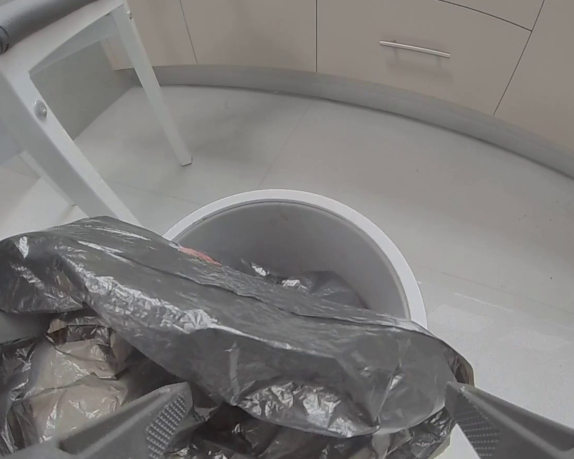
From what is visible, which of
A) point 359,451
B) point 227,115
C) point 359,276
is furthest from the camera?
point 227,115

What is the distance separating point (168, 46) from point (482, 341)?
3.599 feet

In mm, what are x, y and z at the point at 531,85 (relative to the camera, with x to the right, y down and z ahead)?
(518, -333, 413)

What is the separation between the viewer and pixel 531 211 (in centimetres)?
49.3

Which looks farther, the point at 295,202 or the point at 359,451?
the point at 295,202

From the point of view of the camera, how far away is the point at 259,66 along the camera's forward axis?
2.424ft

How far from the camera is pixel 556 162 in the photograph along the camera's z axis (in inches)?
21.21

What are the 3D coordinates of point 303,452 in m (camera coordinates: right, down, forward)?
(0.007, 0.131, 0.128)

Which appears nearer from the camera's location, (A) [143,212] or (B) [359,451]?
(B) [359,451]

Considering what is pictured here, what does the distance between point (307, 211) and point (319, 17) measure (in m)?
0.555

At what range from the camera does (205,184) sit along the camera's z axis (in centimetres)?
61.8

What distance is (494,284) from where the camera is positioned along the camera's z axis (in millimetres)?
410

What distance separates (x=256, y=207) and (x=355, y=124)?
0.565 metres

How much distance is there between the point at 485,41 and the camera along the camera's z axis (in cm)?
40.7

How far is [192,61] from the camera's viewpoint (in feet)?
2.488

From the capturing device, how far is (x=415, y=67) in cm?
53.1

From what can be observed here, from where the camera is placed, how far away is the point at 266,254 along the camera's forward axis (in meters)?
0.296

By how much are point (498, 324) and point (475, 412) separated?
446mm

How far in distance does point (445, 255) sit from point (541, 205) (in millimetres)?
350

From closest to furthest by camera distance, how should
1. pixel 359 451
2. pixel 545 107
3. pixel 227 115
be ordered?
pixel 359 451 < pixel 545 107 < pixel 227 115

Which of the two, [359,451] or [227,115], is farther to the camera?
[227,115]

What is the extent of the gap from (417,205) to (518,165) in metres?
0.378

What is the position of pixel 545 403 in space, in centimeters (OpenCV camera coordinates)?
(43.5, 28.8, 27.4)
